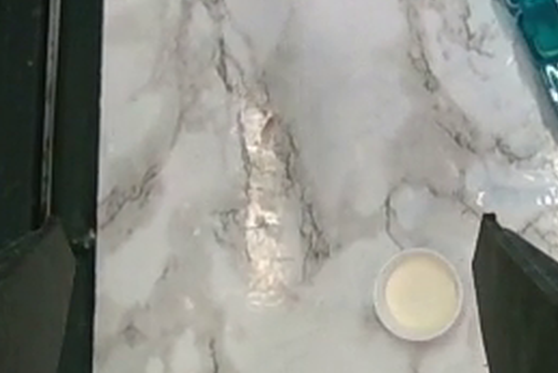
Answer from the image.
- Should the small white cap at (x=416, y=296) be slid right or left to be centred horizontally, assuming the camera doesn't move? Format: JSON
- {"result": "left"}
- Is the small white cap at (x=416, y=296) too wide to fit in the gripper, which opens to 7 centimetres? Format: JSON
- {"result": false}
